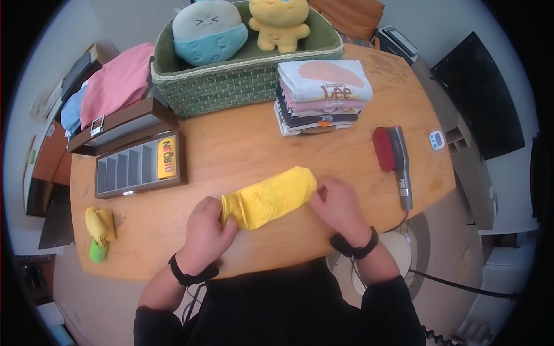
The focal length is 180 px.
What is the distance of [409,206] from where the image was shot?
0.403 metres

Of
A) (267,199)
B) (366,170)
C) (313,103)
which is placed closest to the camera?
(313,103)

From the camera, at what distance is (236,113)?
414mm

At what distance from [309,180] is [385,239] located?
1.141m

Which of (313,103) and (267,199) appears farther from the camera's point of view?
(267,199)

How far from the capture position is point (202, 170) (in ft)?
1.264

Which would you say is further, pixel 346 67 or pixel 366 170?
pixel 366 170

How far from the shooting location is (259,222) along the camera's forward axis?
366mm

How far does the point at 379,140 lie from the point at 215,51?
1.672 ft

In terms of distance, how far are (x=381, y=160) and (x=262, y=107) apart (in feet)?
1.153

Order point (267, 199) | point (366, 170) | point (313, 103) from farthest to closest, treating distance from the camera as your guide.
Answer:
point (366, 170) > point (267, 199) > point (313, 103)

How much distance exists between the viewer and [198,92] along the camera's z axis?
1.028ft

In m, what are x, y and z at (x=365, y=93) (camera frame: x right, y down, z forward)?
(0.178, -0.166, 0.289)

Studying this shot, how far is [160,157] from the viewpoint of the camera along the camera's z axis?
336 mm

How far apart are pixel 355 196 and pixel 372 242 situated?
0.338 feet

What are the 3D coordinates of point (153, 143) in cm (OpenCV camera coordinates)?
(-28.8, -8.0, 34.2)

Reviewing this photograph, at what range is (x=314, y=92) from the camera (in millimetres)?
261

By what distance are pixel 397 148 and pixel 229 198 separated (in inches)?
16.70

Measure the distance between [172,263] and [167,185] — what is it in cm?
16.5

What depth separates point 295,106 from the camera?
290 mm

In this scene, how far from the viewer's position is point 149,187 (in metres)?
0.329

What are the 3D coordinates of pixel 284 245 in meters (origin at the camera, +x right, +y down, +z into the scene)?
(0.021, 0.150, 0.370)
